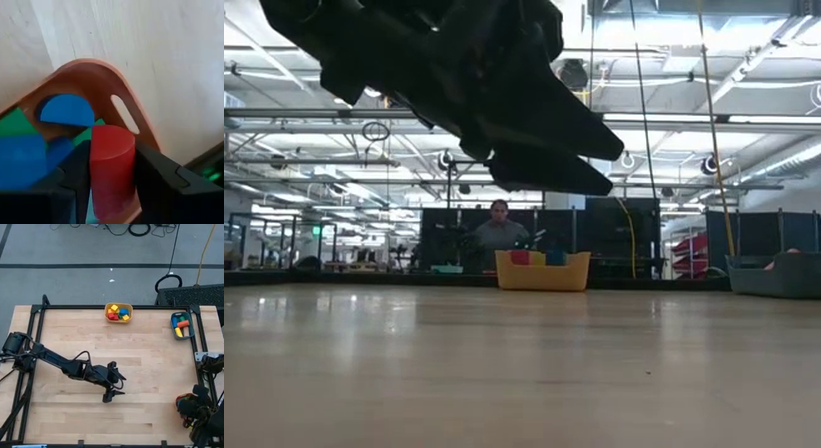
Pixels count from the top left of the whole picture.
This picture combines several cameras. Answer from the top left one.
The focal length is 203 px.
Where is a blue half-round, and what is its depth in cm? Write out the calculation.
Location: (68, 111)
Opposite edges: (42, 105), (94, 113)
Size in pixels = sqrt((94 - 42)^2 + (113 - 105)^2) = 53 px
Real size ≈ 3.5 cm
Depth = focal length * real size / size in pixels = 203 * 3.5 / 53 = 13.4 cm
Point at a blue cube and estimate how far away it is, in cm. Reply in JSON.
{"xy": [20, 160], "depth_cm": 12.0}
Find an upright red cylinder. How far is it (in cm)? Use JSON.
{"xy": [109, 168], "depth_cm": 8.1}
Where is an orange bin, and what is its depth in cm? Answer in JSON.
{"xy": [98, 78], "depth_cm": 13.3}
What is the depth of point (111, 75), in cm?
12.6
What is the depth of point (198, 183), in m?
0.063
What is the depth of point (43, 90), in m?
0.146
